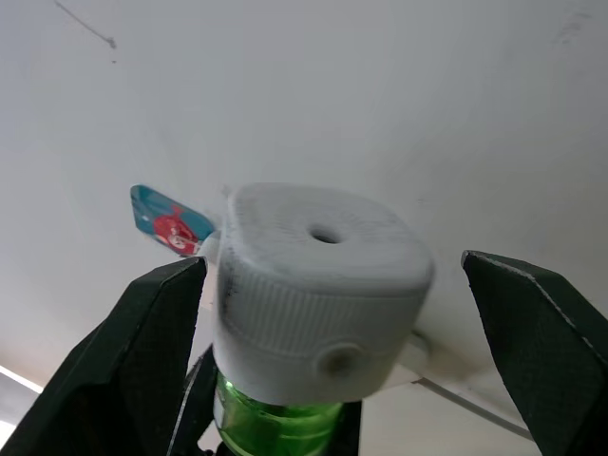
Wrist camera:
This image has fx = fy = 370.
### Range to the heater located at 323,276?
7.7 centimeters.

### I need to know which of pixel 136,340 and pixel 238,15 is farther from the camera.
Pixel 238,15.

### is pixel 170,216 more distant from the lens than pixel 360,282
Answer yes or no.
Yes.

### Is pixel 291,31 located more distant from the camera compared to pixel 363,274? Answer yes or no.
Yes.

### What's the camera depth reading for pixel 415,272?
9.3 centimeters.

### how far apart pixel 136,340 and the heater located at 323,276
3.7 centimeters.

